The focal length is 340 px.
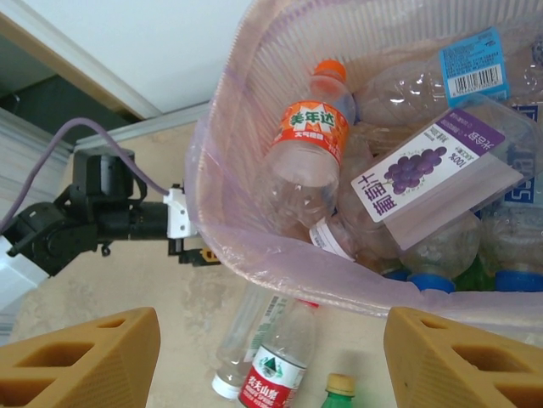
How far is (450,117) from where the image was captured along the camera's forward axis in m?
0.240

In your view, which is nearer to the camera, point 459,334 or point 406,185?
point 459,334

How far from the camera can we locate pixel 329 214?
10.37 inches

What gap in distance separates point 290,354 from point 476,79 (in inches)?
13.15

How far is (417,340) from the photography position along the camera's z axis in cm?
7.5

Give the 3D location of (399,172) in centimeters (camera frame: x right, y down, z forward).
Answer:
(9.5, -2.1, 24.4)

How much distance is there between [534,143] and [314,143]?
0.144m

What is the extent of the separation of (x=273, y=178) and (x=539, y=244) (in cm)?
19.2

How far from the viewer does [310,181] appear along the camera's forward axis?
0.241 m

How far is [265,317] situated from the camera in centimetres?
44.7

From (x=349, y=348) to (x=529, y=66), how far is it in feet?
1.121

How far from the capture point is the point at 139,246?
653 mm

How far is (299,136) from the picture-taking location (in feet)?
0.798

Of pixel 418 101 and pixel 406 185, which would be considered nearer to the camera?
pixel 406 185

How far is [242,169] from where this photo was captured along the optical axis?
0.247 meters

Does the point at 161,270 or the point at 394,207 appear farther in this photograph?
the point at 161,270

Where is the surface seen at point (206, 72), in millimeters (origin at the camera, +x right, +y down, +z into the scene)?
(-136, -279, 721)

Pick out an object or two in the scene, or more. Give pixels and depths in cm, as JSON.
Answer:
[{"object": "pale pink bin", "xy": [280, 246], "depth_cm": 18.0}, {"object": "white cap", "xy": [226, 388], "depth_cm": 41.9}]
